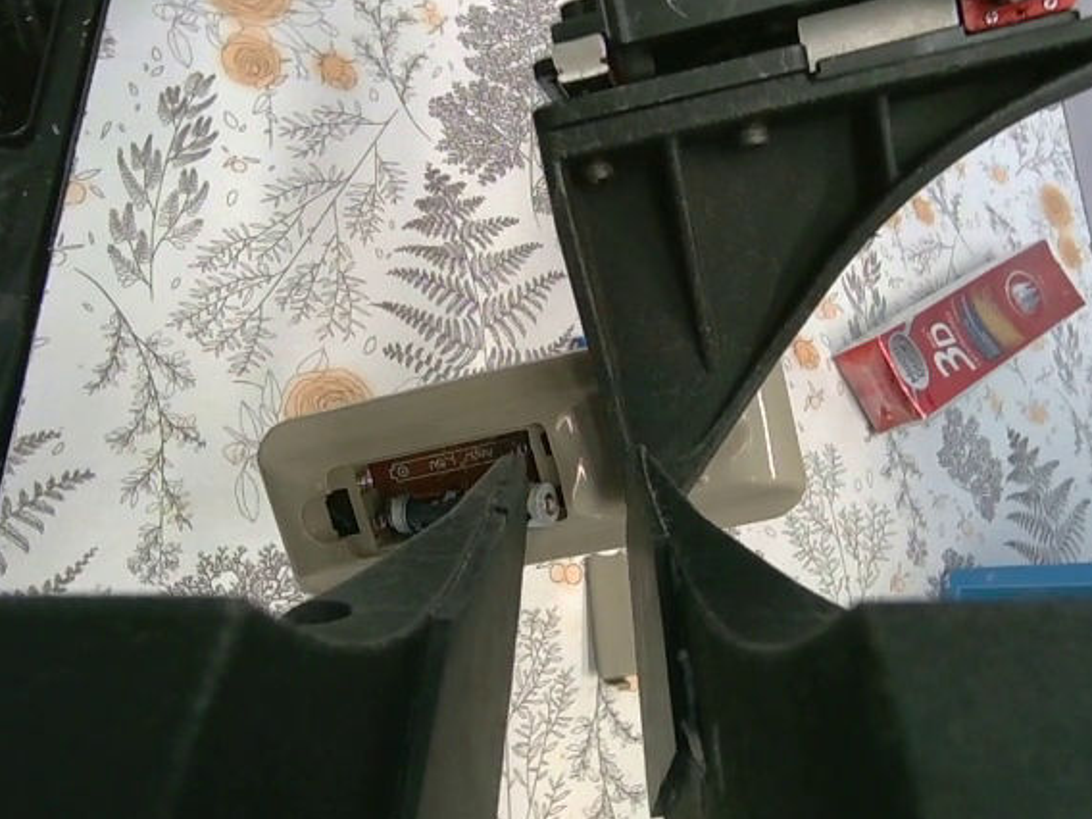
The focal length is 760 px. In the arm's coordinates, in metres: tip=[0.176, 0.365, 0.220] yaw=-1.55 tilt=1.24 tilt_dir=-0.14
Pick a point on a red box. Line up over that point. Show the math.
Red box: at (918, 364)
Going straight down, the gripper lands at: (381, 557)
Gap right in the image ≈ 0.293 m
Gap up in the image ≈ 0.119 m
Image right, in the arm's axes = (cos(yaw), sin(yaw)) = (cos(-1.55), sin(-1.55)) = (0.021, -1.000)
Image up, in the arm's axes = (-sin(yaw), cos(yaw)) = (1.000, 0.021)
Move = gap right · image right + gap up · image up = 0.293 · (0.021, -1.000) + 0.119 · (1.000, 0.021) = (0.125, -0.291) m
Target = tip + move = (0.176, 0.365) + (0.125, -0.291) = (0.301, 0.074) m
Distance to move = √(0.125² + (-0.291)²) = 0.317 m
Lined up before moving (within 0.02 m)? 0.317 ≥ 0.02, so no
